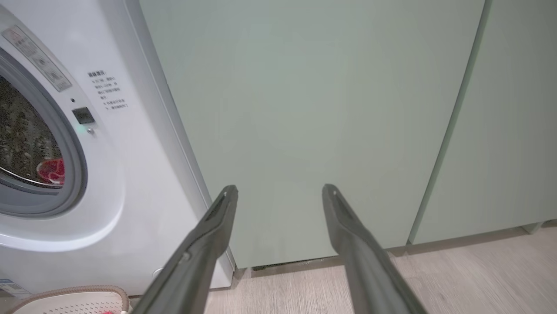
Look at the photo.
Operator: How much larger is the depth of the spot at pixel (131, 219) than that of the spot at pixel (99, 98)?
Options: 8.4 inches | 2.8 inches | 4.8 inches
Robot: 4.8 inches
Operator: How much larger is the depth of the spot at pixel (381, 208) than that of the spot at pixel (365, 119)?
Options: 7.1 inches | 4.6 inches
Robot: 4.6 inches
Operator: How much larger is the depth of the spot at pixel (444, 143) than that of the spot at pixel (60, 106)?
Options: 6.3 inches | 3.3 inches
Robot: 3.3 inches
